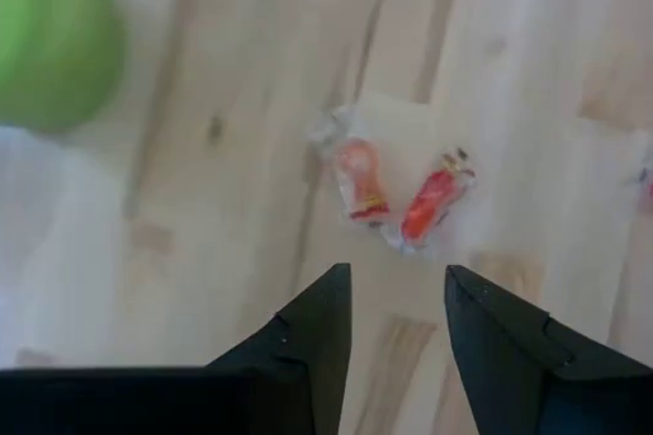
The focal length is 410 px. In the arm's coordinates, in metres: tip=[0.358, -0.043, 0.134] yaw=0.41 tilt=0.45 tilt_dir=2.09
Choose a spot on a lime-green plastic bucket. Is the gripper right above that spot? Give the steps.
Lime-green plastic bucket: pixel (38, 42)
Where the gripper would land: (392, 265)
Offset right in the picture ≈ -0.164 m
Offset up in the picture ≈ 0.105 m
Picture right, in the arm's axes = (cos(yaw), sin(yaw)) = (cos(0.41), sin(0.41)) = (0.917, 0.399)
Picture up, in the arm's axes = (-sin(yaw), cos(yaw)) = (-0.399, 0.917)
Move = offset right × picture right + offset up × picture up = -0.164 × (0.917, 0.399) + 0.105 × (-0.399, 0.917) = (-0.192, 0.031) m
New position = tip + move = (0.358, -0.043) + (-0.192, 0.031) = (0.166, -0.012) m
Length of the move = √((-0.192)² + 0.031²) = 0.194 m
Lined up (within 0.02 m)? 0.194 ≥ 0.02, so no
